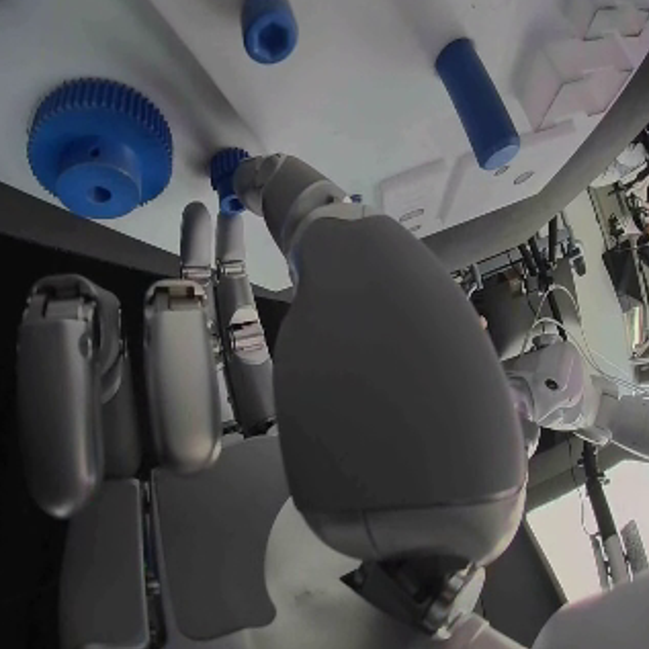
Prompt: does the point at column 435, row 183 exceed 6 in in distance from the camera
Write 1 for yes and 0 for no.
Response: 1

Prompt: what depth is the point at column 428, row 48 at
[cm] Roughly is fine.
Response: 7 cm

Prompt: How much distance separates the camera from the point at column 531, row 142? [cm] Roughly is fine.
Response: 16 cm

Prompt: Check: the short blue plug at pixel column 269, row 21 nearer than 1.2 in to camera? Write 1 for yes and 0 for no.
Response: 0

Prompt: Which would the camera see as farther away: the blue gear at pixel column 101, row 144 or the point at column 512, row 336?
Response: the point at column 512, row 336

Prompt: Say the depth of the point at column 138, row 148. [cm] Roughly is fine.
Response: 8 cm

